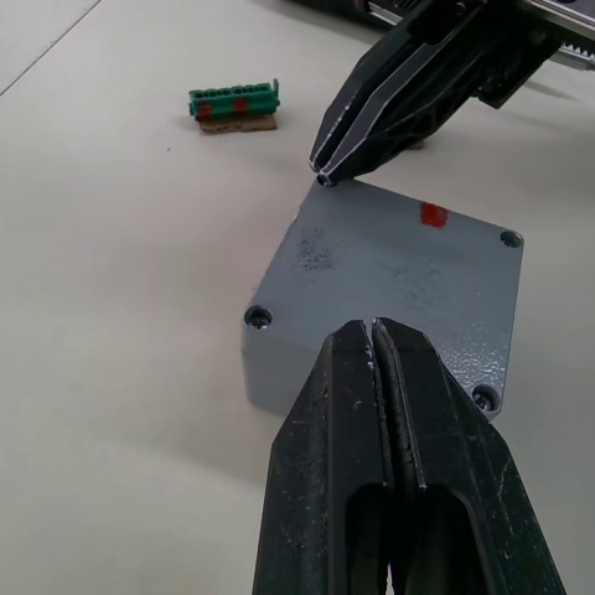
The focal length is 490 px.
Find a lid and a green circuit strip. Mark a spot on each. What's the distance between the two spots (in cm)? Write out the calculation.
Lid: at (410, 267), depth ~ 14.7 cm
Green circuit strip: at (233, 104), depth ~ 24.4 cm
Offset across the image ~ 11.3 cm
Depth offset = 24.4 - 14.7 = 9.7 cm
Straight-line distance = sqrt(offset across the image**2 + depth offset**2) = sqrt(11.3**2 + 9.7**2) = 14.9 cm
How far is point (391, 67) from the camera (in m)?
0.16
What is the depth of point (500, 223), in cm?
22.0
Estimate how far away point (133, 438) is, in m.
0.16
